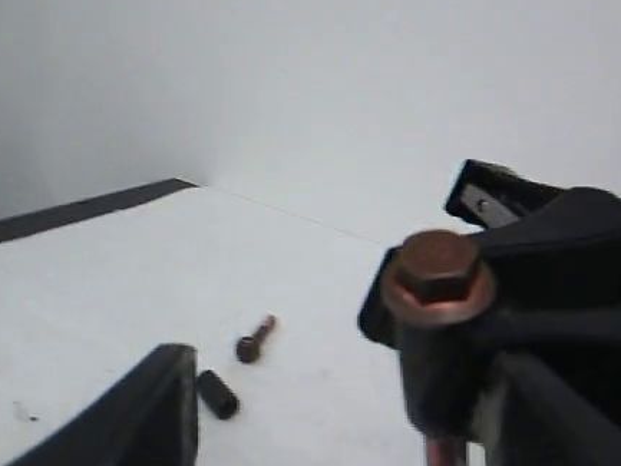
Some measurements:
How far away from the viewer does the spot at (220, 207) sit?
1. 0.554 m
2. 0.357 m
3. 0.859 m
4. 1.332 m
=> 3
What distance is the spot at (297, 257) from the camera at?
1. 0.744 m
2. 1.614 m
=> 1
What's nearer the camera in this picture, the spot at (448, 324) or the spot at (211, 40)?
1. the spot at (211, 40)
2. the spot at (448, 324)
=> 2
